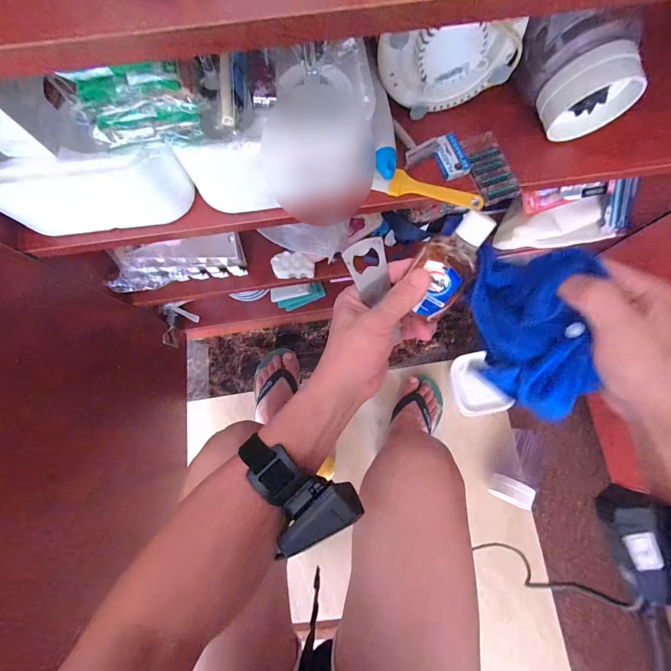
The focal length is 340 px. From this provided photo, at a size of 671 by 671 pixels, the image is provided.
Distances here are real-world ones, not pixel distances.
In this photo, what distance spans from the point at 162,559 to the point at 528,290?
0.337 metres

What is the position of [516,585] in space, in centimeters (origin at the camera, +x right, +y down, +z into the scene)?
(41.1, 56.9, 78.2)

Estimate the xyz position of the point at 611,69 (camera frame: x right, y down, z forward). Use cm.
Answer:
(26.6, -25.7, 33.1)

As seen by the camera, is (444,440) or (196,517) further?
(444,440)

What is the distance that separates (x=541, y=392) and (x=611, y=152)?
0.399 metres

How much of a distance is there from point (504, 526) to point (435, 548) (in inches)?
23.93

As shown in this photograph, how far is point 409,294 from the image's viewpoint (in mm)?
285

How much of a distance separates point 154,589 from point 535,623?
90.0 cm

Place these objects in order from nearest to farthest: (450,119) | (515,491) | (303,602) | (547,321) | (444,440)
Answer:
(547,321)
(450,119)
(303,602)
(515,491)
(444,440)

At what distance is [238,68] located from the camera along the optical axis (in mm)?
279

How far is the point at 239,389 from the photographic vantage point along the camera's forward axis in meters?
0.858

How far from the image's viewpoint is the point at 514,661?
75.4 centimetres

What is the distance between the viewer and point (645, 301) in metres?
0.234

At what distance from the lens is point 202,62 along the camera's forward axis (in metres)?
0.277

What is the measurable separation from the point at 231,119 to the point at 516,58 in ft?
0.985

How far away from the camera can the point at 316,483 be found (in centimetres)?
28.1

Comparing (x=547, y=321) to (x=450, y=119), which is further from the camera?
(x=450, y=119)

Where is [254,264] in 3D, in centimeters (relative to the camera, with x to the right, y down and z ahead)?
(-14.2, -12.5, 60.6)

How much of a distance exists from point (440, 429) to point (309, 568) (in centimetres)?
43.7

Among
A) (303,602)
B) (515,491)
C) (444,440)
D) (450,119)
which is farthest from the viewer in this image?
(444,440)

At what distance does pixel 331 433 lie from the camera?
0.293m

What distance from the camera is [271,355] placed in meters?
0.866

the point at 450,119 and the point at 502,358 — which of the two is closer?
the point at 502,358
